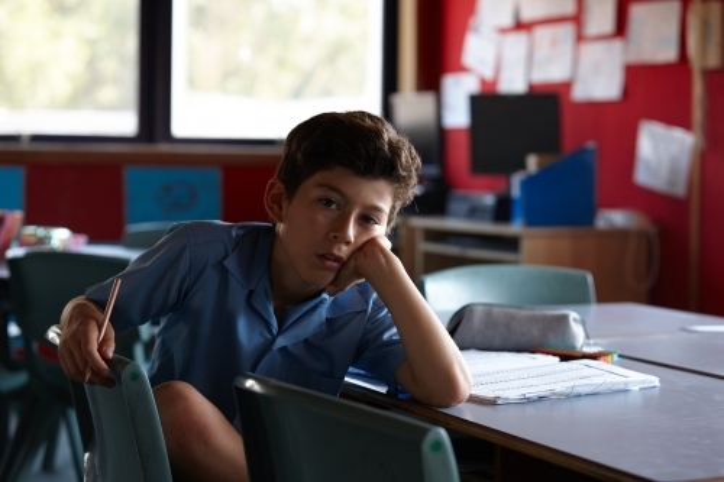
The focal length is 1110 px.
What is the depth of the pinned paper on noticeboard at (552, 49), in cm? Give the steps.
Edges: (552, 23), (552, 83)
Physical span ≈ 27.5 cm
Apparent span = 83 − 23 = 60 px
Distance from the camera = focal length × physical span ÷ apparent span = 1110 × 27.5 ÷ 60 = 508.8 cm
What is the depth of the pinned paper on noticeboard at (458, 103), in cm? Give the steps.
Edges: (460, 71), (460, 128)
Physical span ≈ 29.9 cm
Apparent span = 128 − 71 = 57 px
Distance from the camera = focal length × physical span ÷ apparent span = 1110 × 29.9 ÷ 57 = 582.3 cm
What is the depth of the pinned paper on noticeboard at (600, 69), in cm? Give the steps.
Edges: (597, 40), (597, 101)
Physical span ≈ 26.7 cm
Apparent span = 101 − 40 = 61 px
Distance from the camera = focal length × physical span ÷ apparent span = 1110 × 26.7 ÷ 61 = 485.9 cm
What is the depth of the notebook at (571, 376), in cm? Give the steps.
Edges: (471, 376), (658, 385)
Physical span ≈ 26.1 cm
Apparent span = √((658 − 471)² + (385 − 376)²) = 187 px
Distance from the camera = focal length × physical span ÷ apparent span = 1110 × 26.1 ÷ 187 = 154.9 cm
